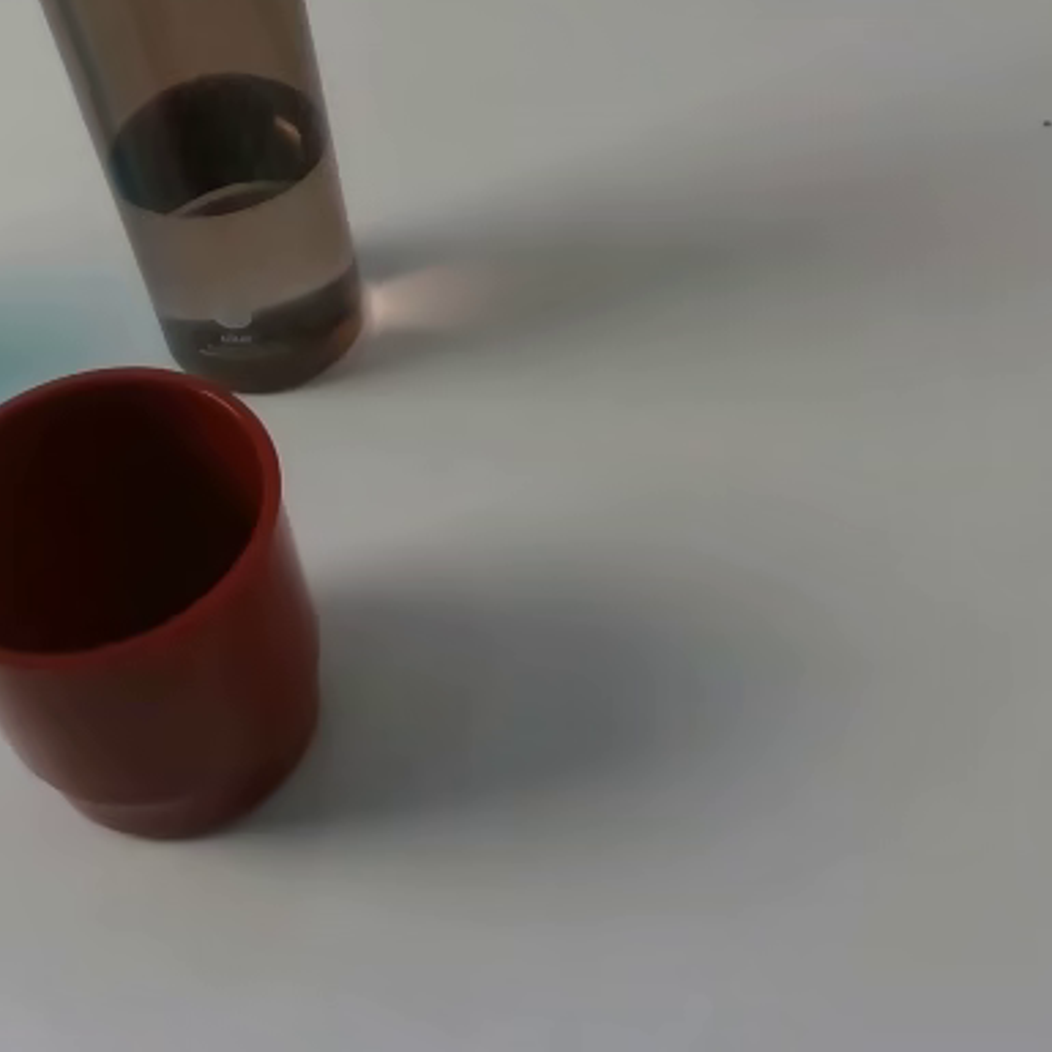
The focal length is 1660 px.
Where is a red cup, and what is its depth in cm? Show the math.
Pixel: (97, 553)
Edge pixels: (9, 403), (277, 785)
Apparent size = √((277 - 9)² + (785 - 403)²) = 467 px
Real size ≈ 11.1 cm
Depth = focal length · real size / apparent size = 1660 · 11.1 / 467 = 39.5 cm
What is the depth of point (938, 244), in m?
0.522
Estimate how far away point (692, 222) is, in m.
0.535
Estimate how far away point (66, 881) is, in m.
0.396
